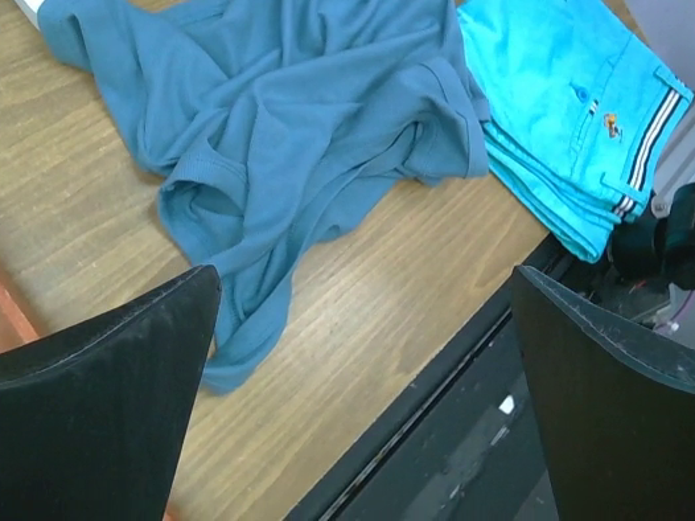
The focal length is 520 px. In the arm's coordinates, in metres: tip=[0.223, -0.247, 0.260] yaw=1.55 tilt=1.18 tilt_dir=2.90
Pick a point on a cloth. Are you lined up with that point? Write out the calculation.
Cloth: pixel (280, 97)
Where the gripper would land if lowered straight down: (212, 313)
Offset right in the picture ≈ 0.030 m
Offset up in the picture ≈ 0.152 m
Picture right, in the arm's axes = (cos(yaw), sin(yaw)) = (cos(1.55), sin(1.55)) = (0.021, 1.000)
Picture up, in the arm's axes = (-sin(yaw), cos(yaw)) = (-1.000, 0.021)
Move = offset right × picture right + offset up × picture up = 0.030 × (0.021, 1.000) + 0.152 × (-1.000, 0.021) = (-0.151, 0.033) m
Goal = tip + move = (0.223, -0.247) + (-0.151, 0.033) = (0.072, -0.214) m
Length of the move = √((-0.151)² + 0.033²) = 0.155 m
Lined up (within 0.02 m)? 0.155 ≥ 0.02, so no
